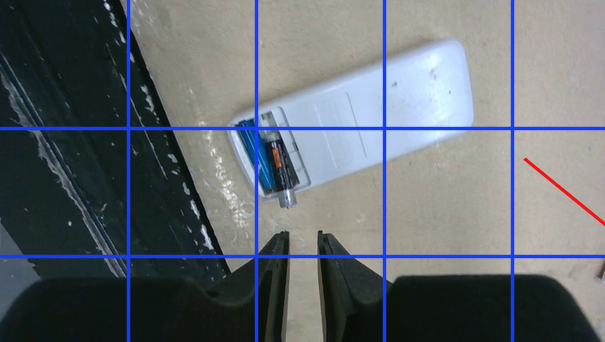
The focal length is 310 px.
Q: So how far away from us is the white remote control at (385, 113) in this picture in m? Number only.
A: 0.165
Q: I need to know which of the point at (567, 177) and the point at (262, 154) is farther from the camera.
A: point at (567, 177)
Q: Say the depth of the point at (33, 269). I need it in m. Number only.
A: 0.195
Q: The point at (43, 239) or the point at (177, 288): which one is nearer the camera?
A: point at (177, 288)
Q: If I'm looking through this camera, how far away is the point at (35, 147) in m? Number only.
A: 0.168
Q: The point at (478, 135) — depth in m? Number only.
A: 0.194
